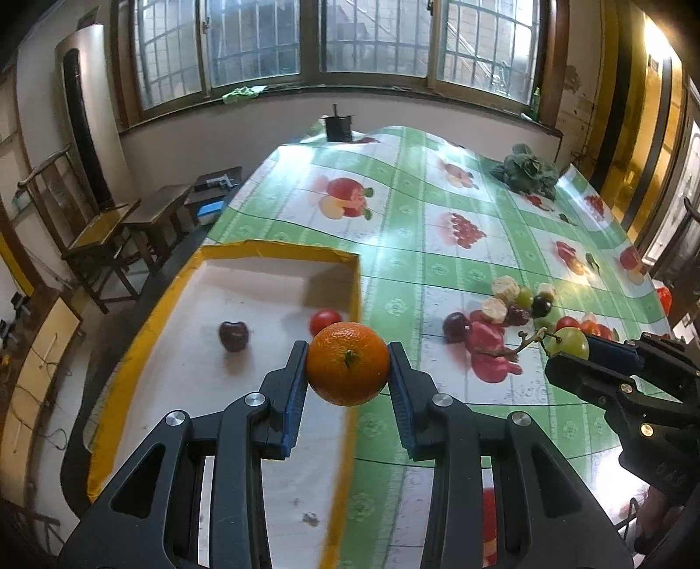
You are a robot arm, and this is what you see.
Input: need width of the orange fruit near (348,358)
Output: roughly 3.3 cm
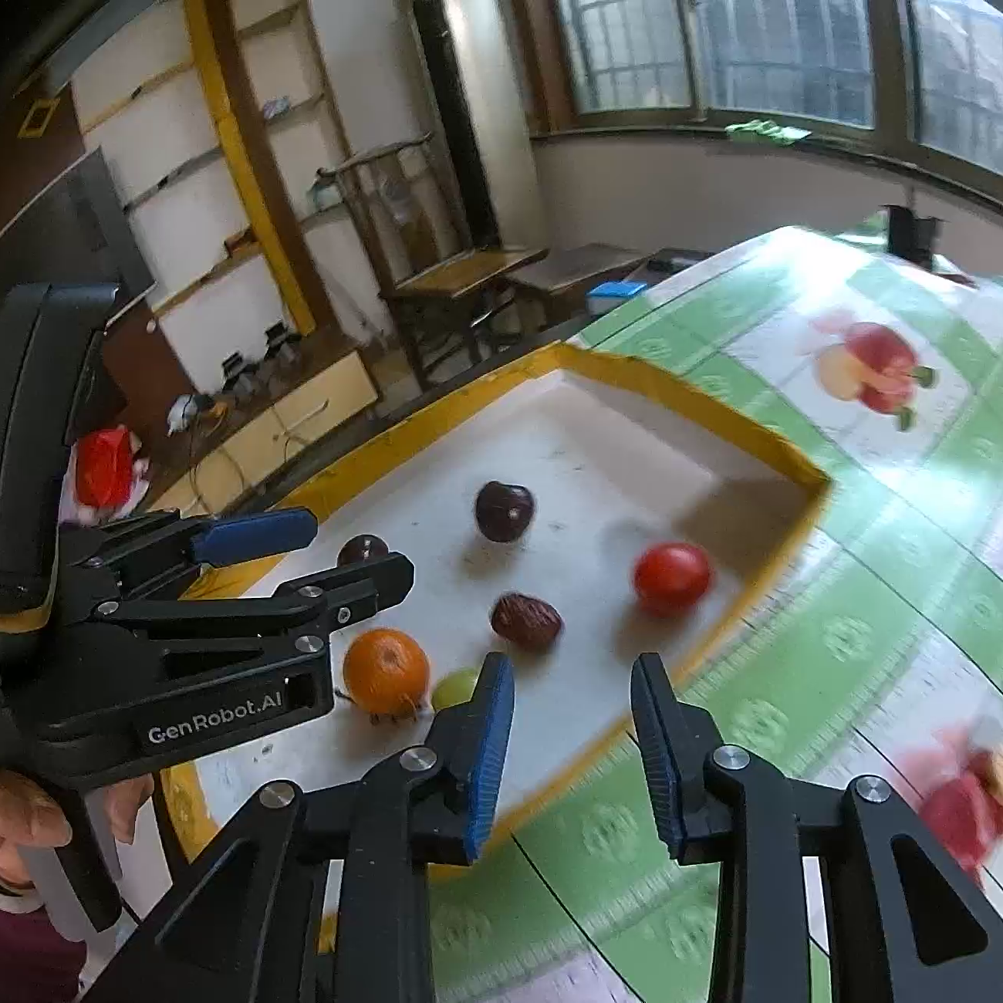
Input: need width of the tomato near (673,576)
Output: roughly 3.1 cm
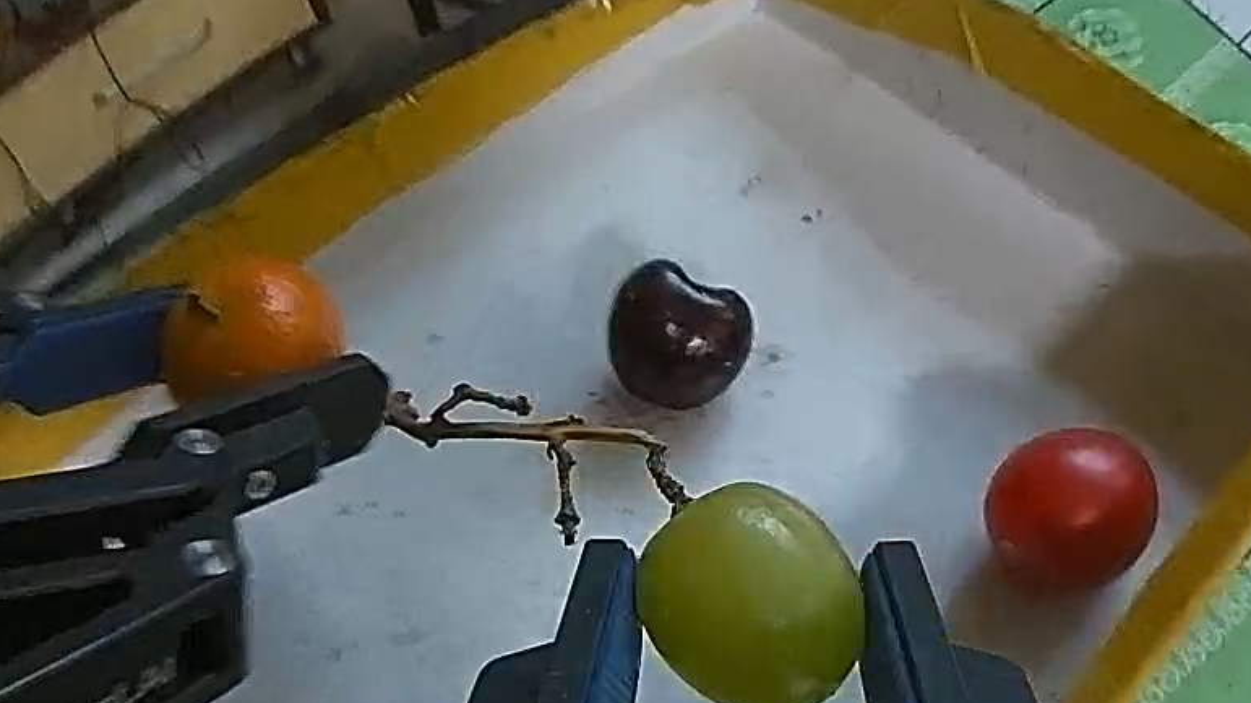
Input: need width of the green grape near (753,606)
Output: roughly 2.8 cm
